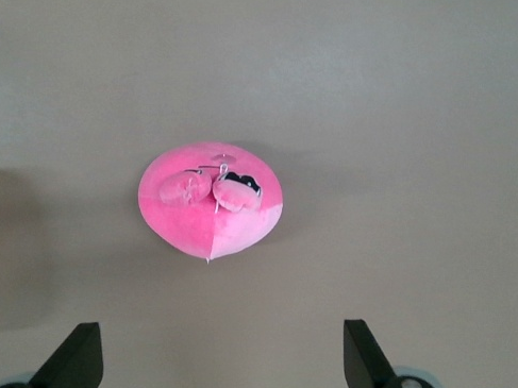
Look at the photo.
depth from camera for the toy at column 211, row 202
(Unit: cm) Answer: About 47.2 cm from the camera.
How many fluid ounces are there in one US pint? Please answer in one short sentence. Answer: There are 16 US fluid ounces in one US pint.
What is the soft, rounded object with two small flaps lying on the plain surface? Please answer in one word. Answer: Plush
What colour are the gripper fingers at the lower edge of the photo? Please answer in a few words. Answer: They are black.
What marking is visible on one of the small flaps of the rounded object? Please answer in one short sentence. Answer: One flap bears a dark patch with a pale, wavy outline.
